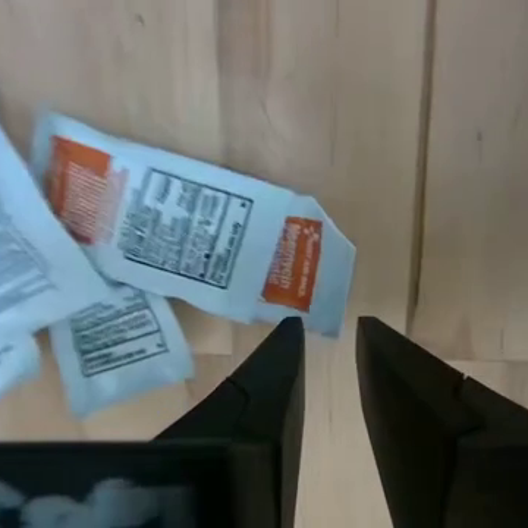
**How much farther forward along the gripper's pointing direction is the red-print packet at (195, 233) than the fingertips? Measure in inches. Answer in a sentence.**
The remaining forward travel before the fingers are even with the red-print packet at (195, 233) is 0.4 inches.

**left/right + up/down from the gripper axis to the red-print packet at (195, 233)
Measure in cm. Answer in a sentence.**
Aligning the claw with the red-print packet at (195, 233) in the gripper's frame takes 3.4 centimetres to the left and 2.3 centimetres up.

